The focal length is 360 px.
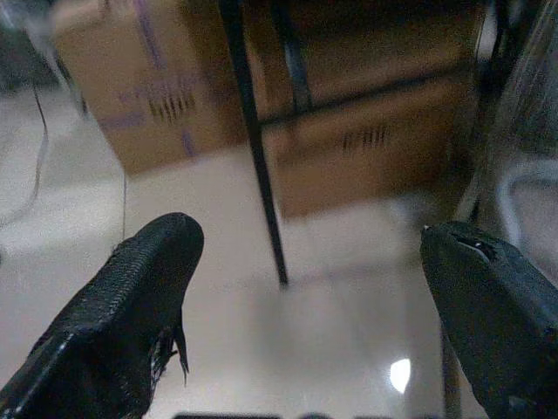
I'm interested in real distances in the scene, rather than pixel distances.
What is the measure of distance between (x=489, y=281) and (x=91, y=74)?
46.53 inches

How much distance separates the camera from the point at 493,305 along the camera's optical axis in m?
0.069

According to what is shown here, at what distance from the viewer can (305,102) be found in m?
0.617

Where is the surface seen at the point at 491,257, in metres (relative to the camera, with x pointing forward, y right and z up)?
(0.073, 0.044, -0.010)

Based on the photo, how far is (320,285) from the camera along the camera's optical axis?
34.69 inches

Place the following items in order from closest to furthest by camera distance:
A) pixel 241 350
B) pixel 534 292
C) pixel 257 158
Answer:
pixel 534 292
pixel 257 158
pixel 241 350

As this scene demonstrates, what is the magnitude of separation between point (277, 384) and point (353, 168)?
55.5 cm

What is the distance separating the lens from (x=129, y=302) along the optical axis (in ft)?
0.209

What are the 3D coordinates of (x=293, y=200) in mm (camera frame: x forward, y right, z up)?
(983, 36, 21)

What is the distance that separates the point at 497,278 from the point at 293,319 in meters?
0.813

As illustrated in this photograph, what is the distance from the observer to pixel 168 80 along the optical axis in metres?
1.080

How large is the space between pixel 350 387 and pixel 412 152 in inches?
23.89

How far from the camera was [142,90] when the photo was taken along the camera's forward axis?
1.081 metres

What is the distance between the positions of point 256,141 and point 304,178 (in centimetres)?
31.9

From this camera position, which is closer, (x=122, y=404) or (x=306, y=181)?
(x=122, y=404)

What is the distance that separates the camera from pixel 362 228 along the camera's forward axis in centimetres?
96.4

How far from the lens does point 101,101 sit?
3.526ft

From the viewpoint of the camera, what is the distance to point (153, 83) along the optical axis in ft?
3.522

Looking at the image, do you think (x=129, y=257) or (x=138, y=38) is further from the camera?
(x=138, y=38)

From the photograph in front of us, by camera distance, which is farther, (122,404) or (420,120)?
(420,120)

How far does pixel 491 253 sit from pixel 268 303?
2.734ft

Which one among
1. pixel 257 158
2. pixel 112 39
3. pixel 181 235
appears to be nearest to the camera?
pixel 181 235

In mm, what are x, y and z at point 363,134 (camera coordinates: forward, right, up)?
(877, 205, 181)
